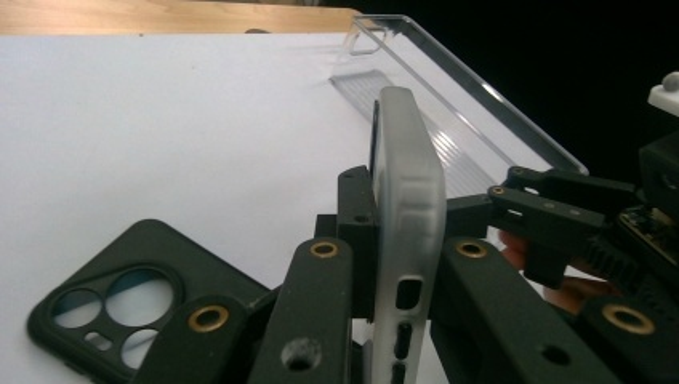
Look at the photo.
Tell me the distance from the camera to the black phone case at column 136, row 298. Round it.
7 inches
Between pixel column 678, row 173 and the black phone case at column 136, row 298, how far is it? Round it.
9 inches
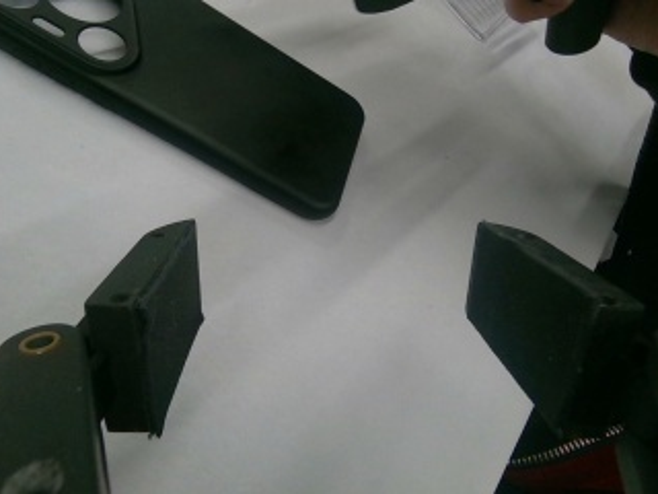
Tell me the distance from the camera to the case at column 204, row 93. Round it.
7 inches
Between the case at column 204, row 93 and pixel column 122, row 303, how far is it? Round it.
5 inches
